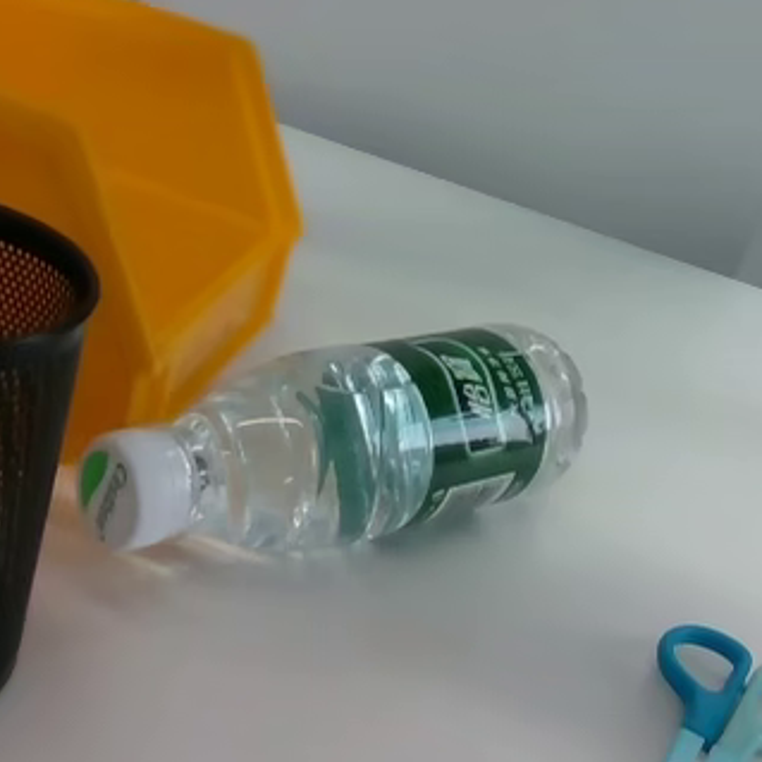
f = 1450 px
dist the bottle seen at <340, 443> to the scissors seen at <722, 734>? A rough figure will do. 0.13 m
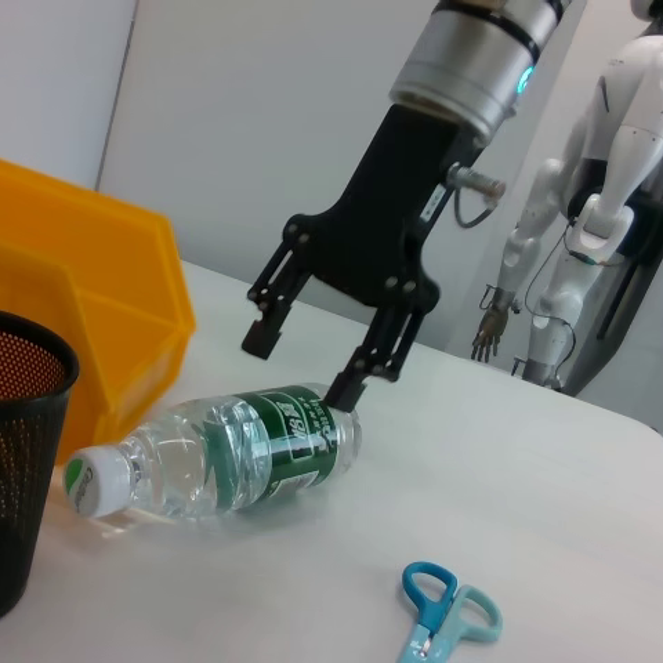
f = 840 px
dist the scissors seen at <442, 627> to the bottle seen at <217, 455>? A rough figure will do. 0.13 m
